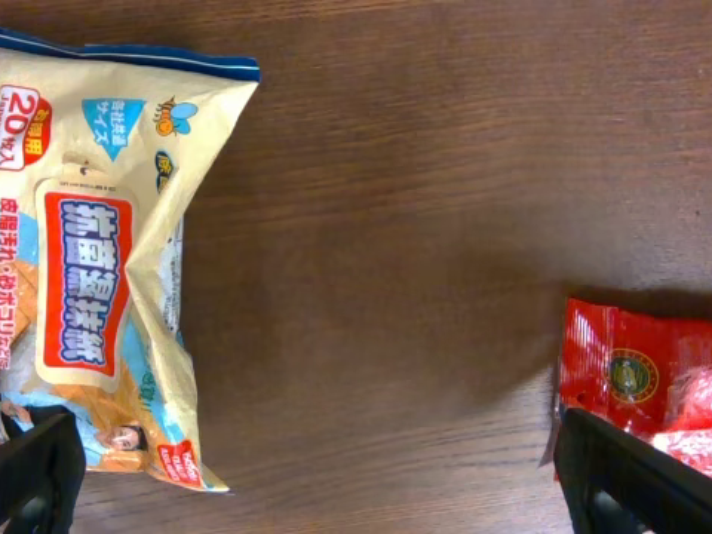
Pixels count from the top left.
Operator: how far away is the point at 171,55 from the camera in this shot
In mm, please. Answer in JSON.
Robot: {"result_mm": 225}
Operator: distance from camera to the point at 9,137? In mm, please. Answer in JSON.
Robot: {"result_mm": 201}
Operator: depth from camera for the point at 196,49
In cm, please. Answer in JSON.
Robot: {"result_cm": 24.1}
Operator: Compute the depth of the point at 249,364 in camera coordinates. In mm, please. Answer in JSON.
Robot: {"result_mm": 274}
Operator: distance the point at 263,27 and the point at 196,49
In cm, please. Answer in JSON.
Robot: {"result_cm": 3.6}
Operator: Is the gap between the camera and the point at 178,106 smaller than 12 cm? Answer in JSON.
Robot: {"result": false}
